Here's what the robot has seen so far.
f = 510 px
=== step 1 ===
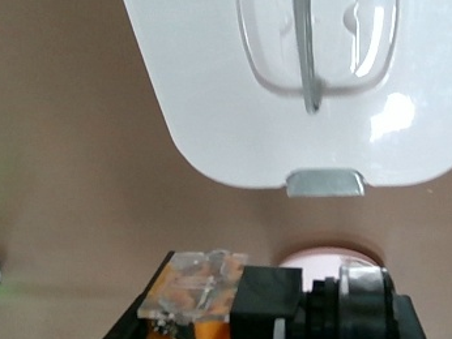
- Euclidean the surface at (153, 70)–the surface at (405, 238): 496 mm
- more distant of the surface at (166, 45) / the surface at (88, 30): the surface at (88, 30)
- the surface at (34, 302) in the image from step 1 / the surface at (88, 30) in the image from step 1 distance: 630 mm
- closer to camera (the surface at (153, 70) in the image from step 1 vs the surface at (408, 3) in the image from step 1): the surface at (408, 3) in the image from step 1
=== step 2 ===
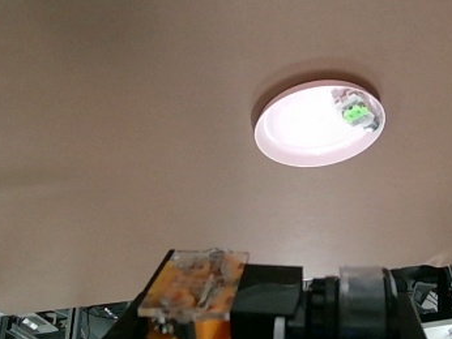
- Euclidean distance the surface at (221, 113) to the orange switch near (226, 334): 562 mm
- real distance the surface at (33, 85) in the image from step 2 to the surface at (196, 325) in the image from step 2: 559 mm
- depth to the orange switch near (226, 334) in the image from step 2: 130 mm
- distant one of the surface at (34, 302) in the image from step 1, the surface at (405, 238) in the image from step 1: the surface at (34, 302) in the image from step 1
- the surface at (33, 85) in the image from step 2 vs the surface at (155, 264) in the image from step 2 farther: the surface at (155, 264) in the image from step 2
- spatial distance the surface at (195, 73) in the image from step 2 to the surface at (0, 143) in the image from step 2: 286 mm
